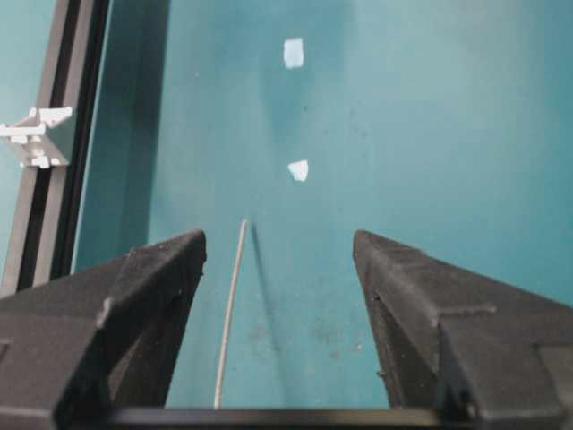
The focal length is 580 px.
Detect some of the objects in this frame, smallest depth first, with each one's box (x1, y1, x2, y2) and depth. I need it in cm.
1. silver metal bracket: [0, 107, 75, 168]; 23.4 cm
2. white paper scrap: [287, 159, 309, 182]; 29.4 cm
3. white paper scrap: [284, 38, 304, 69]; 32.1 cm

